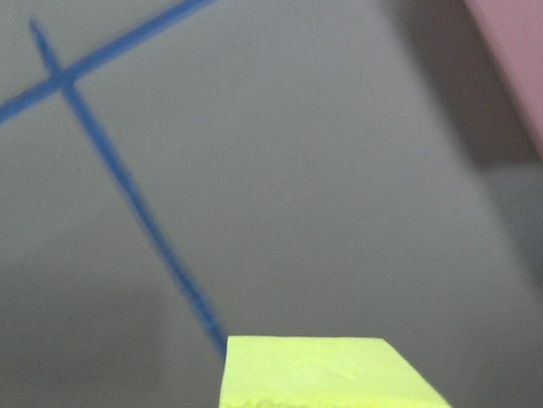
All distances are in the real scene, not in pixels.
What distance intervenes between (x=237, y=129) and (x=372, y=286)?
0.127 m

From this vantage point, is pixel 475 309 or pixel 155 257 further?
pixel 475 309

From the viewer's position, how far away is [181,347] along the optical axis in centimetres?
27.4

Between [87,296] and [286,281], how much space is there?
115 mm

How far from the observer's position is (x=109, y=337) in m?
0.273

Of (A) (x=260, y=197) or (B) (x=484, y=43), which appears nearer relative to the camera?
(A) (x=260, y=197)

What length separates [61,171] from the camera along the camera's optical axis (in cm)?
27.1

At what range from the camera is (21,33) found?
27.4cm

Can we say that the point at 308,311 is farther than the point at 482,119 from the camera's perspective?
No

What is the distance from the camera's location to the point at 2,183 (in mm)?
268

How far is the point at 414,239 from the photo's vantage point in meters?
0.294

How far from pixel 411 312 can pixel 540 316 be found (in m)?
0.095

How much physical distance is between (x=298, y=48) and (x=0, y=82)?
0.570 ft

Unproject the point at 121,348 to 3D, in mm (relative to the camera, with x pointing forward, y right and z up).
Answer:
(273, -86, -83)

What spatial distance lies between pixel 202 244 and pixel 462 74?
0.202 meters

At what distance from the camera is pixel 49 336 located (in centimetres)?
27.0

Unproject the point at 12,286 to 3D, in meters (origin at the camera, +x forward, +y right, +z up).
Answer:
(0.267, -0.145, -0.046)

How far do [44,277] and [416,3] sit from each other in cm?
28.2

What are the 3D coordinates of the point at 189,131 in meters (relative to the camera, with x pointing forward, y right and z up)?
(0.281, -0.049, 0.043)

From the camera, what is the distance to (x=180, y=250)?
27.7 cm

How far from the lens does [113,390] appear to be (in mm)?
271
